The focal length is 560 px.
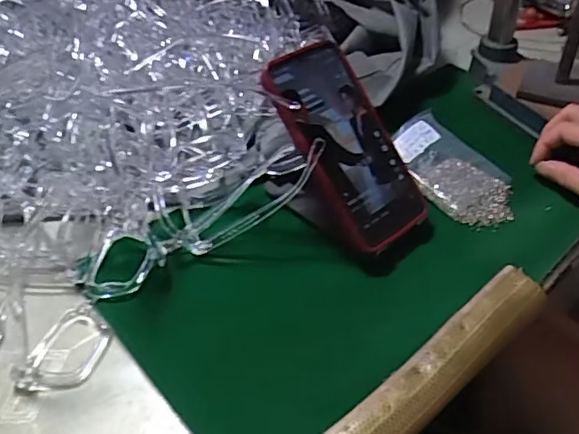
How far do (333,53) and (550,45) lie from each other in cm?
43.7

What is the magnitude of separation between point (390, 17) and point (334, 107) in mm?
266

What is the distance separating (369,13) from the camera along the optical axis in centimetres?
66.0

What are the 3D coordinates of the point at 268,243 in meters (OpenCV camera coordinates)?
(-0.018, 0.022, 0.475)

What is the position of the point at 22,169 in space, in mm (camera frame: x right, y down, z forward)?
(-244, -43, 530)

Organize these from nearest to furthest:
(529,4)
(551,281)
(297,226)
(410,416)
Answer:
(410,416) < (551,281) < (297,226) < (529,4)

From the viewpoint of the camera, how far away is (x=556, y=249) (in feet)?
1.465

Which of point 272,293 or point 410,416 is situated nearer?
point 410,416

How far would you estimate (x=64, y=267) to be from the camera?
45.3 centimetres

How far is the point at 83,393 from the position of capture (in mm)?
382

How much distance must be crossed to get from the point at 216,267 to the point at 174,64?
213 millimetres

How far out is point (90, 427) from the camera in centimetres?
36.4

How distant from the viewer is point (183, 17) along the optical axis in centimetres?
62.7

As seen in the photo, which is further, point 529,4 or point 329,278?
point 529,4

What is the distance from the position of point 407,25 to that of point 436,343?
0.396 meters

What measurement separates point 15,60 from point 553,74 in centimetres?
55.3

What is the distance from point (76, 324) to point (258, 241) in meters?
0.152

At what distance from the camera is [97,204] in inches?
18.41

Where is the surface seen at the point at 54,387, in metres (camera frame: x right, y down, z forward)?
(-0.158, 0.115, 0.389)

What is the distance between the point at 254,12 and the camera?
67.4 centimetres

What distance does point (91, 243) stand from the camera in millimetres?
490

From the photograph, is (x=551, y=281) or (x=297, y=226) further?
(x=297, y=226)

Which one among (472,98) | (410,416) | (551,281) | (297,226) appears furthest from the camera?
(472,98)
